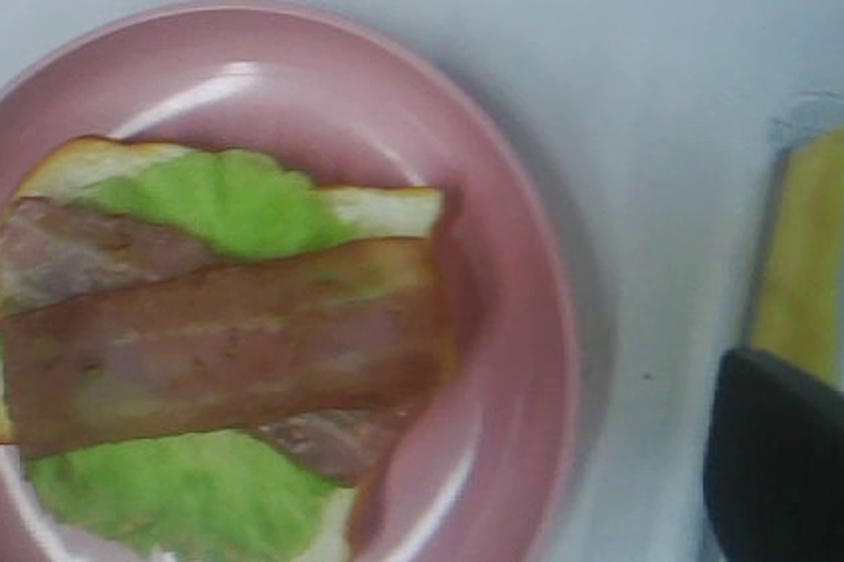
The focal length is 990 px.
The bacon strip at (223, 346): how wide in cm?
~4.3 centimeters
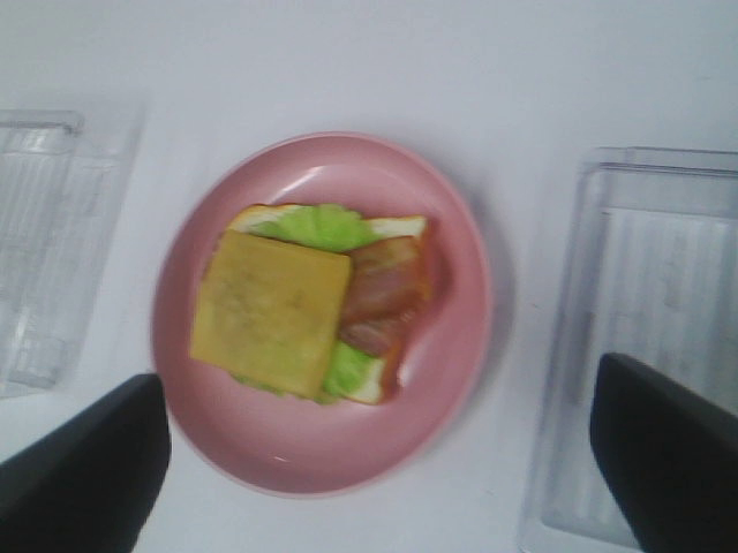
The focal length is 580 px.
The plate at (291, 446): how wide in cm?
~19.9 centimeters
